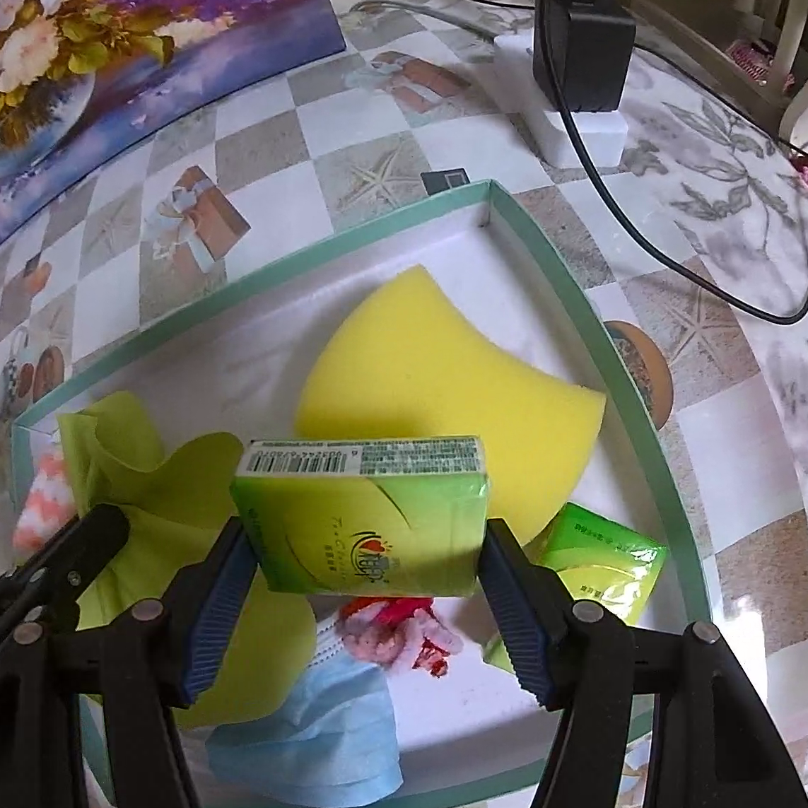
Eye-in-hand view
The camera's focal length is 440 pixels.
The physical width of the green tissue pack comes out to 6.2 centimetres.
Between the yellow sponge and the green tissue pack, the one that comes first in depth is the green tissue pack.
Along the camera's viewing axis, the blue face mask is 12.2 centimetres out.
